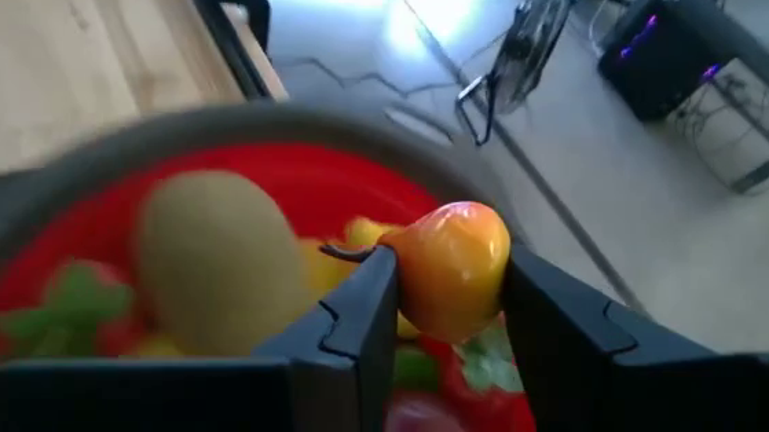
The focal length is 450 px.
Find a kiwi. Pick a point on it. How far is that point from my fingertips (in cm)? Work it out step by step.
Where the fingertips would meet: at (456, 260), depth ≈ 10.9 cm
Kiwi: at (222, 264), depth ≈ 13.3 cm
Forward = object depth - fingertip depth = 13.3 - 10.9 = 2.4 cm
Right of the fingertips ≈ -6.8 cm
Down from the fingertips ≈ 0.5 cm
Distance = √(forward² + right² + down²) = √(2.4² + (-6.8)² + 0.5²) = 7.2 cm
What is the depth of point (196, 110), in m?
0.164
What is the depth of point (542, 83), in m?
2.229
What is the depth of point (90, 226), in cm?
14.1
